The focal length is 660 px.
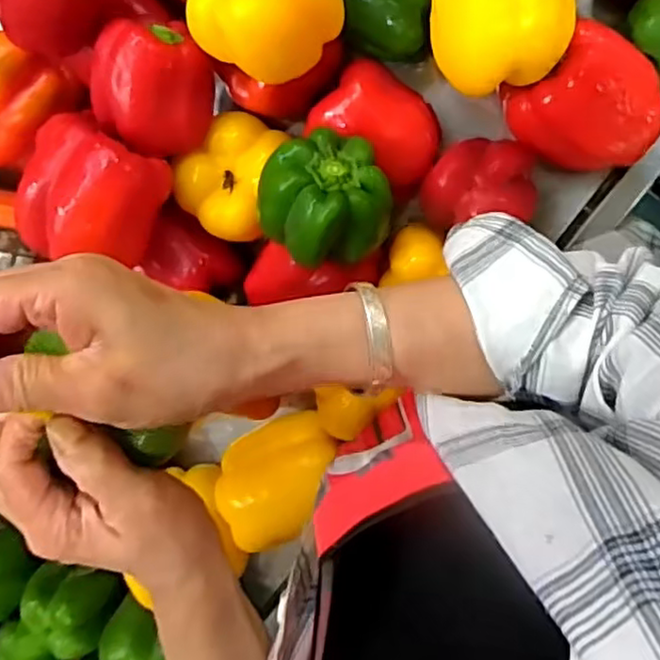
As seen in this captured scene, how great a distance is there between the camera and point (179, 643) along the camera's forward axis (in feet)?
1.211

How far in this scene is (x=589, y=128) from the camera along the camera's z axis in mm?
411

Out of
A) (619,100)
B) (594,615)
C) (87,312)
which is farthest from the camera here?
(619,100)

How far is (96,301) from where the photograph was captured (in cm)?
26.0

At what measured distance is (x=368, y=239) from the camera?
0.423 metres

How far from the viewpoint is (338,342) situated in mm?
298

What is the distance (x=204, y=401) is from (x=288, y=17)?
23.8cm

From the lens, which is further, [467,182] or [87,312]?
[467,182]

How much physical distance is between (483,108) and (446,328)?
0.878 ft

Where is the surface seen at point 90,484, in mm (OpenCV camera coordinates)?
(-102, 62, 312)

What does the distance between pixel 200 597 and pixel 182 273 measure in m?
0.225

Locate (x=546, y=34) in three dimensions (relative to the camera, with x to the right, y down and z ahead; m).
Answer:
(0.134, -0.182, 0.372)

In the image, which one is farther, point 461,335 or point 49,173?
point 49,173

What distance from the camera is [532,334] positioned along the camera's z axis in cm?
30.8

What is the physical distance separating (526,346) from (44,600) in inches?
17.90

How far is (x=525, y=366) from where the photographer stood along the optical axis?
31.4 centimetres

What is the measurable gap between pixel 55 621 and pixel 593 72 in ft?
1.851

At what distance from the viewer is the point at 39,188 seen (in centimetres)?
41.8

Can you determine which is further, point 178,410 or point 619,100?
point 619,100

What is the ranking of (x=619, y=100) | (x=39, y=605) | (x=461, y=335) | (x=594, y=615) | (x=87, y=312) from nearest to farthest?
(x=594, y=615) → (x=87, y=312) → (x=461, y=335) → (x=619, y=100) → (x=39, y=605)

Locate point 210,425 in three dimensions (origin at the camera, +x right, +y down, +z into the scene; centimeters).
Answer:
(-10.2, 7.5, 61.0)

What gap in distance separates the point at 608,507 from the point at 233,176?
0.340m

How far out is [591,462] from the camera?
0.228 m
